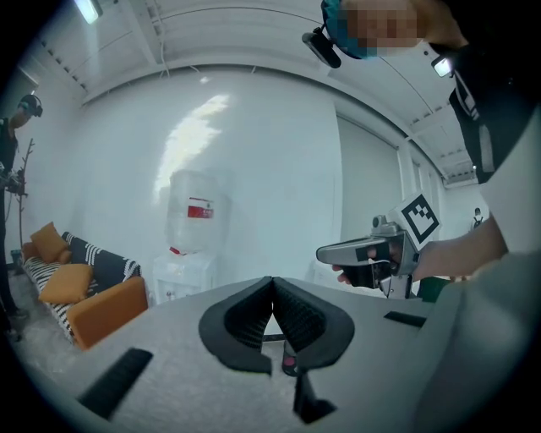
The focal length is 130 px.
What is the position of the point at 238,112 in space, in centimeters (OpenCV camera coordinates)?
(-27.0, -88.4, 91.7)

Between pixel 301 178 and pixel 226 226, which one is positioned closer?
pixel 226 226

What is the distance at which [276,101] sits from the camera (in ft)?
3.240

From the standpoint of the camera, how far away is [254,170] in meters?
0.918

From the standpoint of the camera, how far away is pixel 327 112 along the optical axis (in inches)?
42.88

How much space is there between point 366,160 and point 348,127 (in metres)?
0.501

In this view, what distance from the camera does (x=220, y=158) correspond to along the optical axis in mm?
875

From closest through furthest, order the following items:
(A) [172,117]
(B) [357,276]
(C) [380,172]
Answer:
1. (B) [357,276]
2. (A) [172,117]
3. (C) [380,172]

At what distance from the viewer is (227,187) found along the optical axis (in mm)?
876

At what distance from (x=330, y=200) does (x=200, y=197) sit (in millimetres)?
966

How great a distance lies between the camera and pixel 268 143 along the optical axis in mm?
948

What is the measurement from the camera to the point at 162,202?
30.63 inches

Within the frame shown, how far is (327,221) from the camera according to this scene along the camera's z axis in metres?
0.999

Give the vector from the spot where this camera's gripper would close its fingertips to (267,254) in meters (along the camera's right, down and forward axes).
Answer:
(-0.025, 0.236, 0.791)

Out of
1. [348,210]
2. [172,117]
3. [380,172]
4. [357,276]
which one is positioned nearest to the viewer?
[357,276]

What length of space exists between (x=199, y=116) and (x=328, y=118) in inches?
49.48

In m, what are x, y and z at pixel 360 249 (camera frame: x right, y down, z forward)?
(0.123, 0.047, 0.149)

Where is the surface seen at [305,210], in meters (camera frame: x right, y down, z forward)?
(0.278, -0.033, 0.970)

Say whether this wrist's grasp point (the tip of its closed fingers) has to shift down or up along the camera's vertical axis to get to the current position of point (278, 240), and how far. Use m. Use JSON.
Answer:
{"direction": "down", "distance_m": 0.139}

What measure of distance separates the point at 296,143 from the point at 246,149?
42.7cm

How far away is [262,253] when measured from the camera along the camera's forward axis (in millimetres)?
894

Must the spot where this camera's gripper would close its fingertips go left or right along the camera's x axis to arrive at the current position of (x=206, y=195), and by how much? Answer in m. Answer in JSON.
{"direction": "left", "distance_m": 0.348}

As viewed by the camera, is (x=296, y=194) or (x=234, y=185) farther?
(x=296, y=194)

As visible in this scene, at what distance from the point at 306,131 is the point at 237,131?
1.995 ft

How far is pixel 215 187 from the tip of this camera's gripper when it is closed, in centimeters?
71.2

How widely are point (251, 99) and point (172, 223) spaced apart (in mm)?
1234

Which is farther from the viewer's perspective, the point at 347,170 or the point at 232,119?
the point at 347,170
